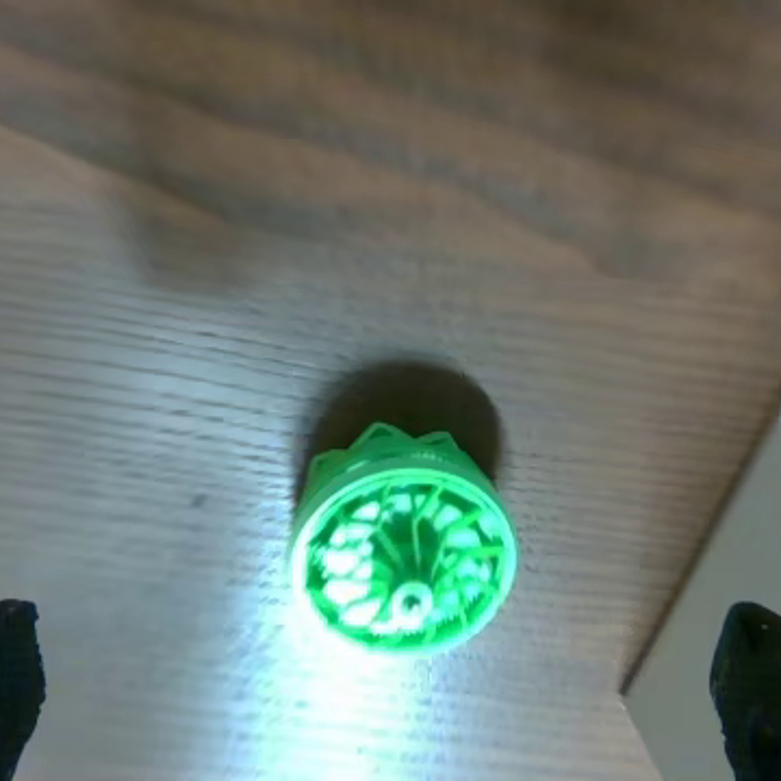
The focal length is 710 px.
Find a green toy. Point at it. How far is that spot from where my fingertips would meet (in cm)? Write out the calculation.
Where the fingertips would meet: at (361, 641), depth ~ 9.5 cm
Green toy: at (402, 549), depth ~ 14.9 cm
Forward = object depth - fingertip depth = 14.9 - 9.5 = 5.4 cm
Right of the fingertips ~ 0.8 cm
Down from the fingertips ~ 0.0 cm
Total distance = sqrt(forward**2 + right**2 + down**2) = sqrt(5.4**2 + 0.8**2 + 0.0**2) = 5.5 cm
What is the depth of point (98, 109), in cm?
13.9
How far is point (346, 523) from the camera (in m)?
0.149
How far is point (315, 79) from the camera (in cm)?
14.0
